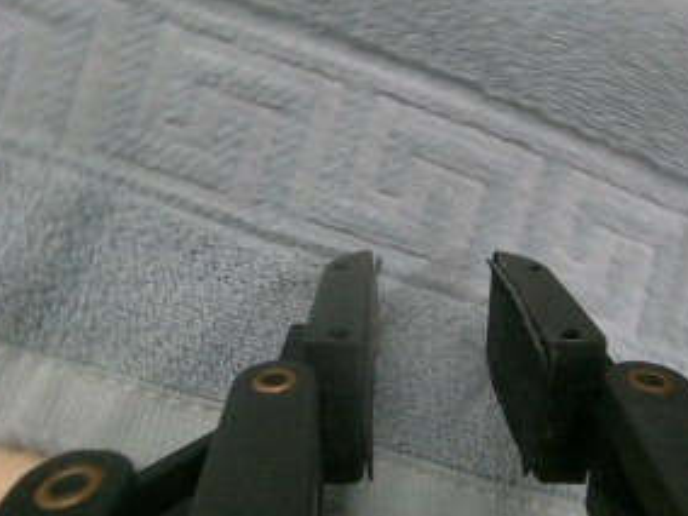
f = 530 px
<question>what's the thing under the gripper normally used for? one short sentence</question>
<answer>It's normally used for drying off skin or wet things.</answer>
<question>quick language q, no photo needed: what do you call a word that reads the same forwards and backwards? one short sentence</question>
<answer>It's called a palindrome.</answer>
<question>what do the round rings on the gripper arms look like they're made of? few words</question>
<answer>Brass or a similar metal</answer>
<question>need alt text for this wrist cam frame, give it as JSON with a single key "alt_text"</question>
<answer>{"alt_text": "Open black gripper jaws over a pale grey-blue towel with a woven Greek key border"}</answer>
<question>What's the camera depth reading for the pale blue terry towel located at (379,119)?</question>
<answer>0.152 m</answer>
